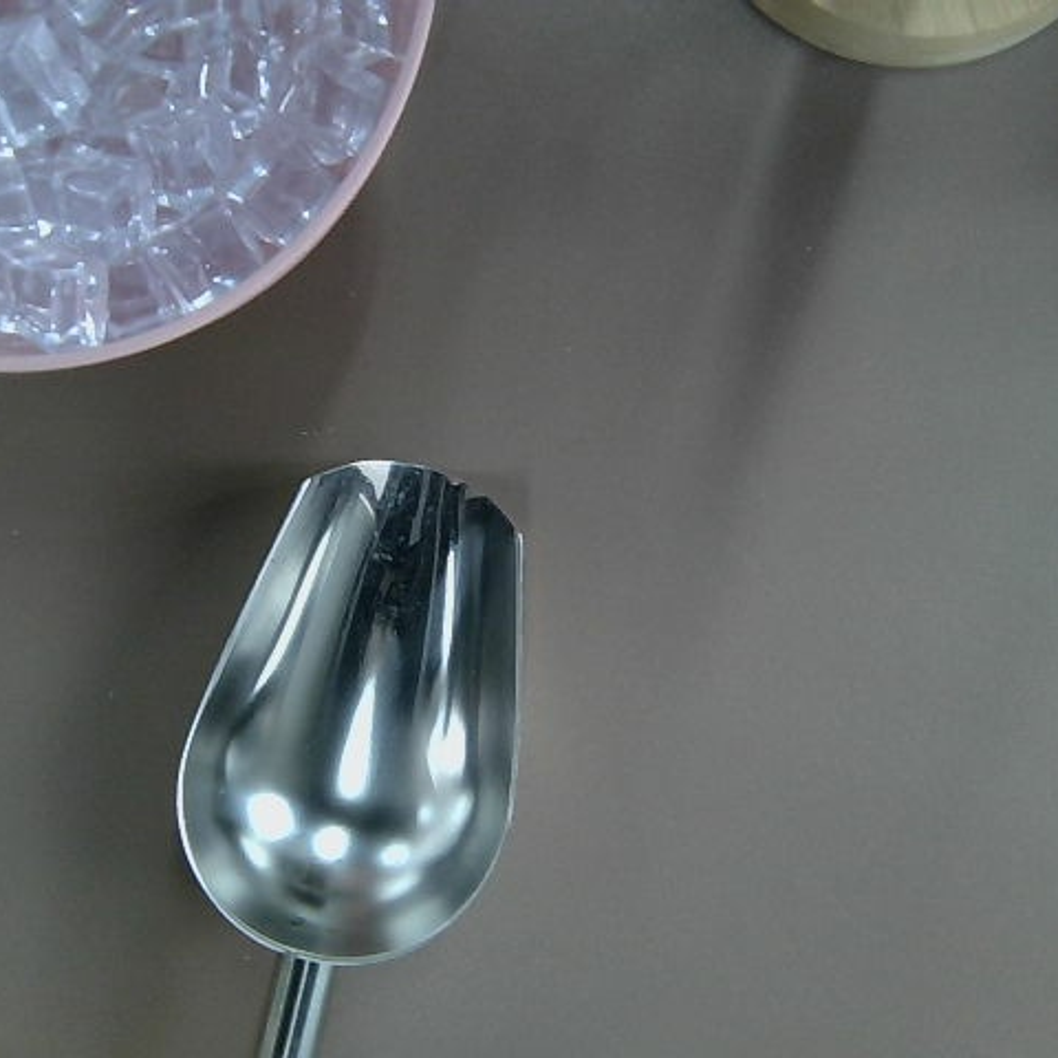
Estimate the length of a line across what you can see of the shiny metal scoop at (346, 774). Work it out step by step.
Physical size ≈ 14.6 cm
Opposite edges: (339, 962), (358, 464)
Size in pixels = √((358 − 339)² + (962 − 464)²) = 498 px
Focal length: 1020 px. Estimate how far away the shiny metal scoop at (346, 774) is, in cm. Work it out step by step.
Depth = focal length × physical size ÷ size in pixels = 1020 × 14.6 ÷ 498 = 29.9 cm
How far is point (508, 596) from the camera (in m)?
0.314
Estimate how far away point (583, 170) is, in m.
0.323
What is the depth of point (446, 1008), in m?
0.340
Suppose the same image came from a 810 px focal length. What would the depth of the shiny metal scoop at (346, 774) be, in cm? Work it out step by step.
Depth = focal length × physical size ÷ size in pixels = 810 × 14.6 ÷ 498 = 23.7 cm
